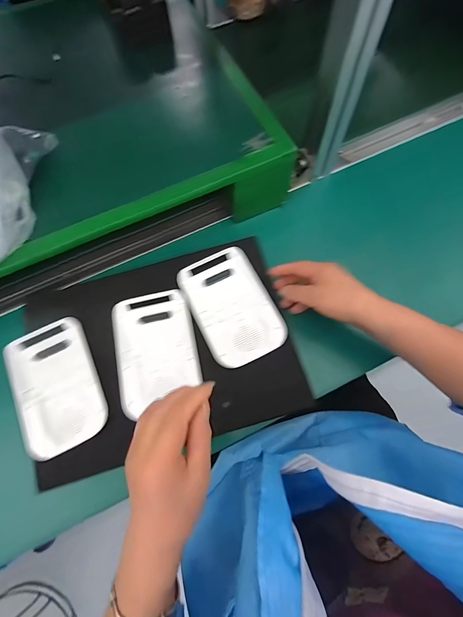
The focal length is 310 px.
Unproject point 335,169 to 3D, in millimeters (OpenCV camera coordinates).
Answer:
(169, -226, 502)

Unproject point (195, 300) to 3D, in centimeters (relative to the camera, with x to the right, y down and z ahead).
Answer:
(-5.0, -1.1, 42.4)

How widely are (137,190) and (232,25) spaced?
0.52 metres

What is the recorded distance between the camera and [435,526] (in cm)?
16.7

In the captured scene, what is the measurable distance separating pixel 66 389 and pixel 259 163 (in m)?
0.38

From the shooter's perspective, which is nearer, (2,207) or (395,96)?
(2,207)

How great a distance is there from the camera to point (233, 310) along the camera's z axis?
0.43m

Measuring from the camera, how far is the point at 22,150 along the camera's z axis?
38.3 cm

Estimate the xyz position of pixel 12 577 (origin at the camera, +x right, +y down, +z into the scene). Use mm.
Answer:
(-779, 956, 1099)

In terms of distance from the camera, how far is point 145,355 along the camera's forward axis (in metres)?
0.41

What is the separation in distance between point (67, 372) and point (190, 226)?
0.935 ft

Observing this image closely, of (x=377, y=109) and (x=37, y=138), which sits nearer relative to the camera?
(x=37, y=138)

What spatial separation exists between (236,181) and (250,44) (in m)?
0.57

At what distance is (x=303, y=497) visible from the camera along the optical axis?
12.83 inches

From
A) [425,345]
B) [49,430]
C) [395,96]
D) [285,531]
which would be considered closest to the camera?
[285,531]

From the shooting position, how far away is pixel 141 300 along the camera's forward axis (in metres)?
0.43

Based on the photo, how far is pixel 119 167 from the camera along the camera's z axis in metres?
0.48

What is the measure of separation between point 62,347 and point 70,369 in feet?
0.10

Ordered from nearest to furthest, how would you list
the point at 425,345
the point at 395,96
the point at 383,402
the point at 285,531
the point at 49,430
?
the point at 285,531
the point at 425,345
the point at 49,430
the point at 383,402
the point at 395,96

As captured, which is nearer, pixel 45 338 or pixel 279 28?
pixel 45 338

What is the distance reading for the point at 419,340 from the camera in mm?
327

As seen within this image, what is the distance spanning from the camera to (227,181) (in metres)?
0.41

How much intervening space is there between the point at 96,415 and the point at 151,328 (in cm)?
12.5
